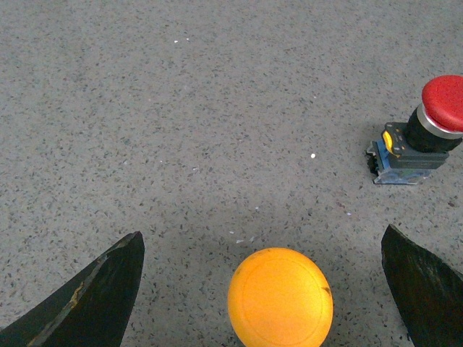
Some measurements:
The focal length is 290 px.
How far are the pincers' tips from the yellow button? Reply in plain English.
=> Straight-line range from the fingertips to the yellow button: 2.1 cm.
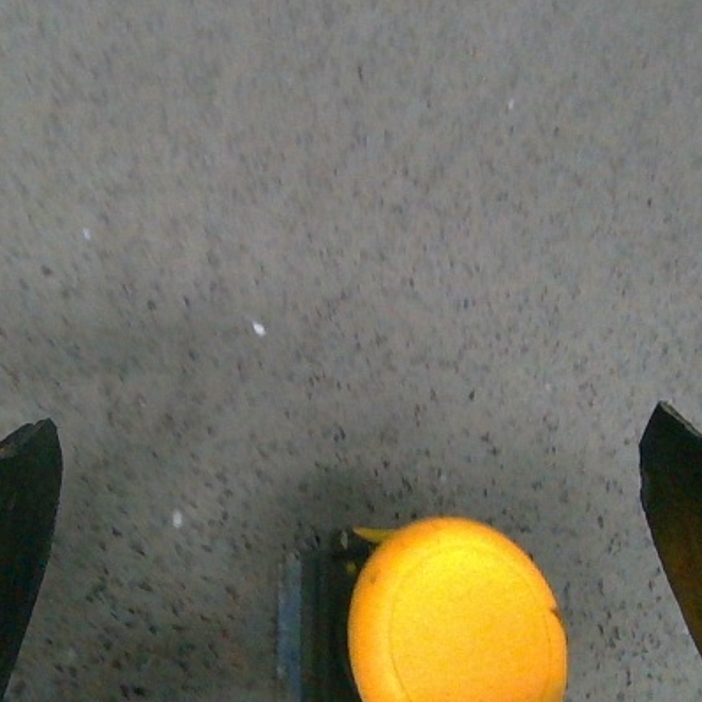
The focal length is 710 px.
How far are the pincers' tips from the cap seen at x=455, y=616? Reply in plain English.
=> Straight-line range from the fingertips to the cap seen at x=455, y=616: 3.0 cm.
